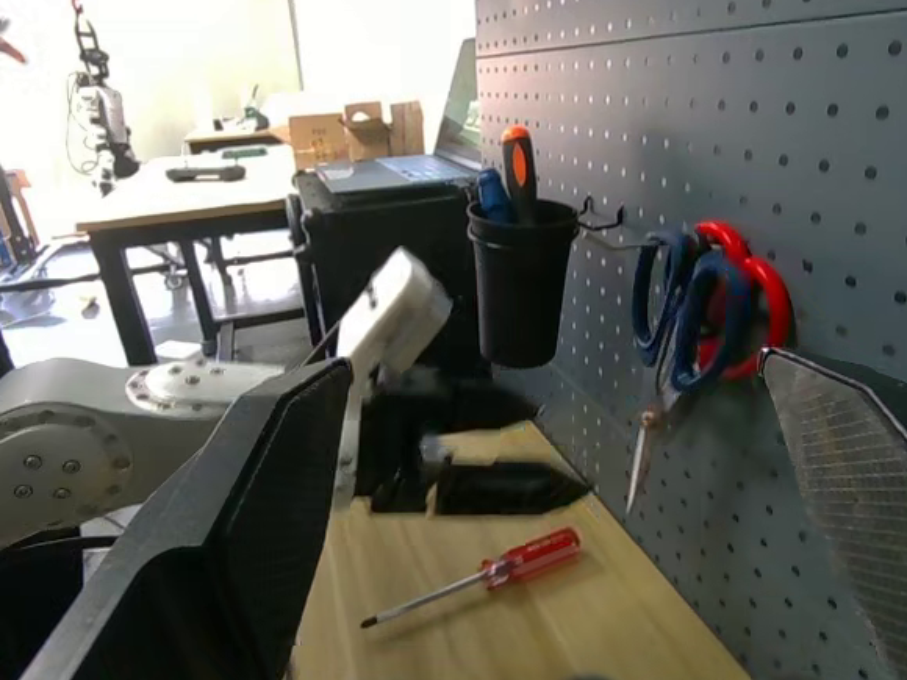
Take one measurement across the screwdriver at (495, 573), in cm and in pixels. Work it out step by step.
Physical size ≈ 17.7 cm
Opposite edges: (362, 628), (579, 540)
Size in pixels = sqrt((579 - 362)^2 + (628 - 540)^2) = 234 px
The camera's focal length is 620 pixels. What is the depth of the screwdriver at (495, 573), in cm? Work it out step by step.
Distance from the camera = focal length * physical size / size in pixels = 620 * 17.7 / 234 = 46.9 cm
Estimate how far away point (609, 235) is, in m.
0.457
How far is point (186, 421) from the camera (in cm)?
25.2
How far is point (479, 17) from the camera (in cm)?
63.2
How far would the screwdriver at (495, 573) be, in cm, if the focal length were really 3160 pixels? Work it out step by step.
Distance from the camera = focal length * physical size / size in pixels = 3160 * 17.7 / 234 = 239.0 cm
